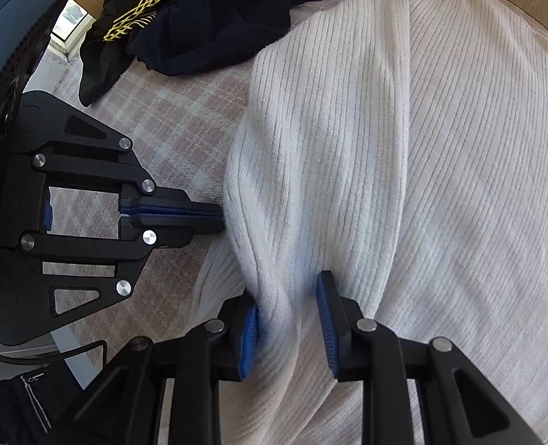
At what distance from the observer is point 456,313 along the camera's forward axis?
0.112m

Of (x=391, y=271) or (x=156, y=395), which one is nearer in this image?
(x=156, y=395)

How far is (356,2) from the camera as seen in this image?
0.140m

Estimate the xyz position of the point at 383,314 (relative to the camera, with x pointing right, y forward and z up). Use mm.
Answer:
(60, 126, -52)

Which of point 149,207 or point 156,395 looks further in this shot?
point 149,207

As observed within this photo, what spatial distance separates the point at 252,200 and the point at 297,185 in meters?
0.024

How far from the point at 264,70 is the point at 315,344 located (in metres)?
0.162

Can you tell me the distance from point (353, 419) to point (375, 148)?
16.5 cm

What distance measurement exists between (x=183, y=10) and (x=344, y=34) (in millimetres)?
181

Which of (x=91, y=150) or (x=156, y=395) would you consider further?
(x=91, y=150)

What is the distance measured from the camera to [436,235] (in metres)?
0.122

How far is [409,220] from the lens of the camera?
0.126 metres

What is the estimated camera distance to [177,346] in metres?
0.083

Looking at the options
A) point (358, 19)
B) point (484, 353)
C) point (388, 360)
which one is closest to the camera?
point (388, 360)

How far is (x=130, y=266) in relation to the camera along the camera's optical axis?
121mm

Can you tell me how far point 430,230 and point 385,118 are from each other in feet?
0.225

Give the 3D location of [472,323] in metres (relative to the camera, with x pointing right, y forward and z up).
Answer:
(0.115, 0.106, -0.061)

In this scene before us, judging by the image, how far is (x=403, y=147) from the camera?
122 millimetres

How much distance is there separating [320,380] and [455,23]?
0.291 meters

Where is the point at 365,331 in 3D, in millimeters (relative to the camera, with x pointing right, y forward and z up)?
(32, 81, -40)

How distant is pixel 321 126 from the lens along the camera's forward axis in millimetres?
131

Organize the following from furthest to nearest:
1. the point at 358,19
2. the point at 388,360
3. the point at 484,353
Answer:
1. the point at 358,19
2. the point at 484,353
3. the point at 388,360

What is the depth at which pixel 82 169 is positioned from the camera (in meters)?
0.099
